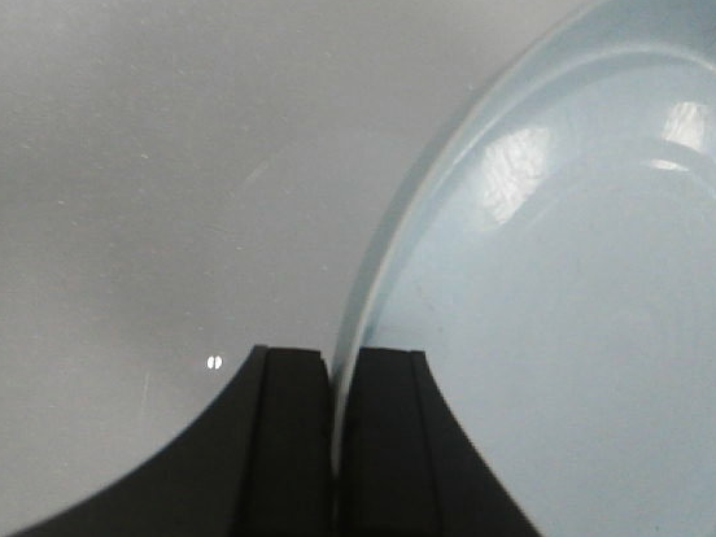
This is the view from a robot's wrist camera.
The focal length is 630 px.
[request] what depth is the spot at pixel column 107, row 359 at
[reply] 21.8 centimetres
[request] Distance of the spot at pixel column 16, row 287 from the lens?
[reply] 20.8 centimetres
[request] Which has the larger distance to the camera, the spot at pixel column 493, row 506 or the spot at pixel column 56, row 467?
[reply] the spot at pixel column 56, row 467
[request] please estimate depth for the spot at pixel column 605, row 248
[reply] 15.0 centimetres
